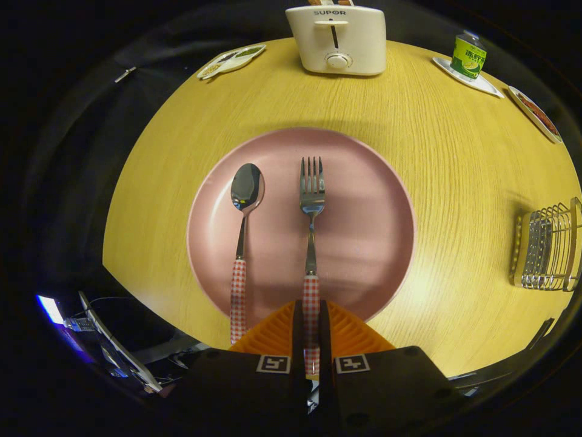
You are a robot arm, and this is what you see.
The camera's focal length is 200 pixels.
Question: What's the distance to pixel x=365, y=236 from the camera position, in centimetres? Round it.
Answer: Roughly 16 centimetres from the viewpoint.

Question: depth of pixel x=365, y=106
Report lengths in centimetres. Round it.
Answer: The camera is 20 centimetres from pixel x=365, y=106.

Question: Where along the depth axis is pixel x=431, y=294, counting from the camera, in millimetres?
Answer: Approximately 137 millimetres.

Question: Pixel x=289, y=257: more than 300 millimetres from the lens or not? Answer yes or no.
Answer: no

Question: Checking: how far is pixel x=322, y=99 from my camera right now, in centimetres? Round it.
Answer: Its depth is about 22 centimetres.

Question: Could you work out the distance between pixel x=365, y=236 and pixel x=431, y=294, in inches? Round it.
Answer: The distance is about 4 inches.

